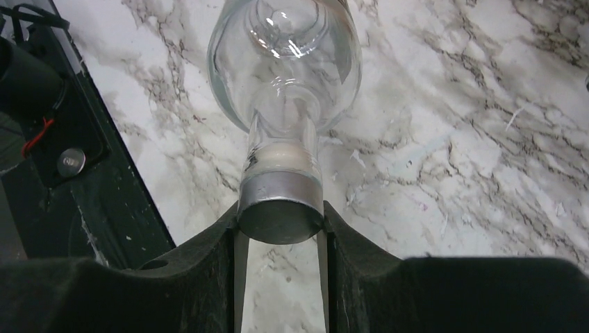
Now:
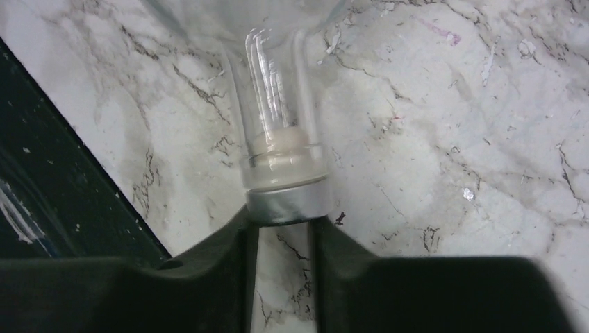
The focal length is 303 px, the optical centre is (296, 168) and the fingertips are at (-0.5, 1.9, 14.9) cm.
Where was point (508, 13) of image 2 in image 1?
[455, 197]
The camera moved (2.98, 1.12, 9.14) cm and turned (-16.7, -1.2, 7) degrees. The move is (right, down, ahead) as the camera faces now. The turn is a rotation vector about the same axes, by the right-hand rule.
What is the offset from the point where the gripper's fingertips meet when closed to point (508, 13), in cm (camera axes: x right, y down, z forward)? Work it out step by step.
Match in image 1: (455, 197)
Lens distortion: small
Corrected for the turn = (455, 197) rotated by (16.7, 1.2, -7) degrees = (464, 87)
Parallax in y = 87 − 13 = 74 px
Pixels from centre = 87 − 168 = -81 px
Depth = (focal length × move down − pixels from centre × move ahead) / parallax = (303 × 1.12 − (-81) × 9.14) / 74 = (339.36 − (-740.34)) / 74 = 1079.7 / 74 = 14.6 cm
Right of the camera ≈ 10.4 cm
Down from the camera ≈ -7.6 cm
Offset = (right, down, depth) − fingertips = (10.4, -7.6, 14.6) − (-0.5, 1.9, 14.9) = (10.9, -9.5, -0.3) cm
If I closed now, would that point be between the fingertips? no
